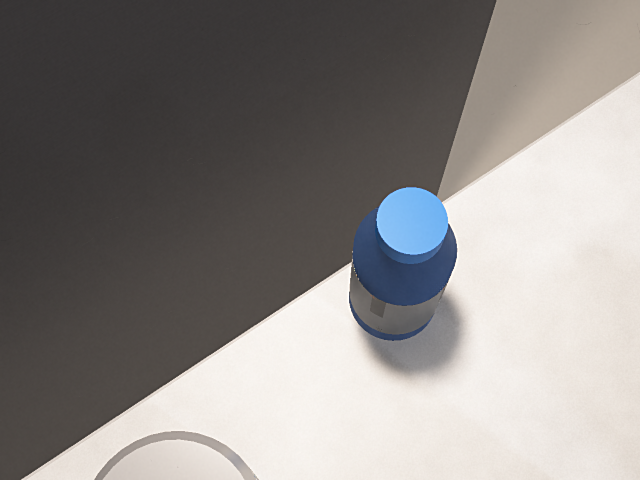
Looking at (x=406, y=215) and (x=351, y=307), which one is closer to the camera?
(x=406, y=215)

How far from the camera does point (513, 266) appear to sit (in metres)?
0.514

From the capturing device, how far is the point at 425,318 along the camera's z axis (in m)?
0.474

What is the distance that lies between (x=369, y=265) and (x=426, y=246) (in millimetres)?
36

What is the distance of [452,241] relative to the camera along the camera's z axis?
1.389ft

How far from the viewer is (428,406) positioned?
49.0 cm

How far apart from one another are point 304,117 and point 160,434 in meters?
0.385

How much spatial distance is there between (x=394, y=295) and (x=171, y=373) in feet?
2.375

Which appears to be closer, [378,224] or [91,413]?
[378,224]

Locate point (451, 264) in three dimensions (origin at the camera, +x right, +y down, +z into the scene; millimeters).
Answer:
(59, 11, 423)

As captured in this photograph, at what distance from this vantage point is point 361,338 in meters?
0.502

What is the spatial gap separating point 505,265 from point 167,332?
0.522 m

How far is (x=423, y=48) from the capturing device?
29.46 inches

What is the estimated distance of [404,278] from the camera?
16.20 inches

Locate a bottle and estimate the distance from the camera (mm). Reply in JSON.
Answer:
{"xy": [401, 264], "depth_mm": 405}

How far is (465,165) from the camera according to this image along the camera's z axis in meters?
1.317

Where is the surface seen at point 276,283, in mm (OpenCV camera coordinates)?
(-49, 49, 1053)

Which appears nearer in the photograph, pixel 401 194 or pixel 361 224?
pixel 401 194
